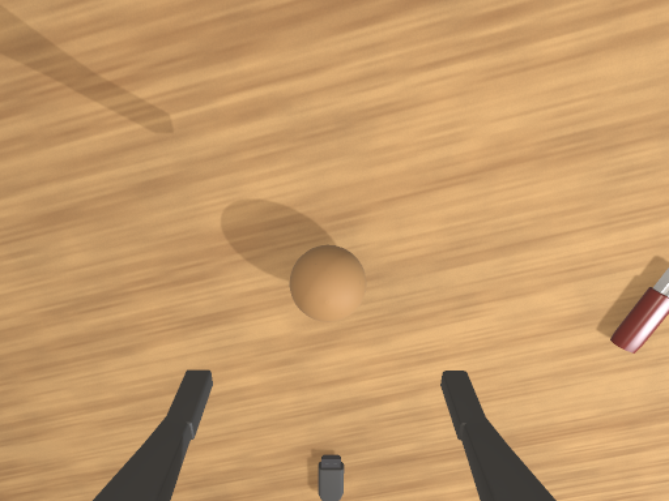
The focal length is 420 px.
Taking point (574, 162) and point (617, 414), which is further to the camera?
point (617, 414)

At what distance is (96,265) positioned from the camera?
25.1 centimetres

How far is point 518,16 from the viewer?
7.93 inches

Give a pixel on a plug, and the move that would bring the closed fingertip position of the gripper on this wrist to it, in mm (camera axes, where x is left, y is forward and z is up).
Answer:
[331, 478], offset (0, 151, -121)

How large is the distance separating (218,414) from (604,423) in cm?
27.7

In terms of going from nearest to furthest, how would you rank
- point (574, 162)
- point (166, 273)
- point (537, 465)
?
point (574, 162) < point (166, 273) < point (537, 465)

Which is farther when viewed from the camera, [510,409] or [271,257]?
[510,409]

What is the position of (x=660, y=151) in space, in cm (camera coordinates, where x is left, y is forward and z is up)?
(-17.8, 22.6, 5.4)

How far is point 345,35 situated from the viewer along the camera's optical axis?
0.205 m

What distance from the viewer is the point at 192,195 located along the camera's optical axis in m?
0.235

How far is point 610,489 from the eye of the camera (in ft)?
1.066

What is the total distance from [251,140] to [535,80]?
150mm

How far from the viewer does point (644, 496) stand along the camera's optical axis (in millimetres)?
328

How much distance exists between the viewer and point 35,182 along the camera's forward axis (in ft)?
0.760

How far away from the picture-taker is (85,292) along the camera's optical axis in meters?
0.258

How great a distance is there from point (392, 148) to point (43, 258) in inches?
8.52

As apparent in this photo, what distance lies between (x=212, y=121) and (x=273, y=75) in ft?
0.134

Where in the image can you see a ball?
[328, 283]

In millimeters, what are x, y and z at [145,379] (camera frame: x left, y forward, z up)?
(129, 283, -88)
